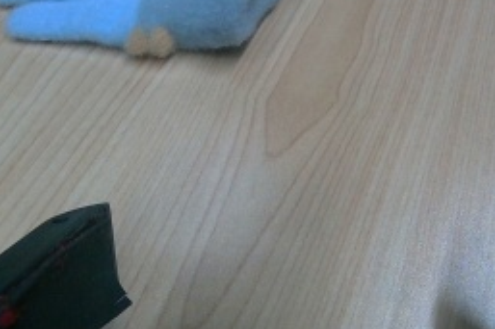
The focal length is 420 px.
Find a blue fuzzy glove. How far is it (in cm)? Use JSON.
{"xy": [147, 16], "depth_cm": 15.7}
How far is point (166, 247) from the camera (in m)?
0.12
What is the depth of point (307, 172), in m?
0.13
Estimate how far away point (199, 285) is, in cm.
11.2
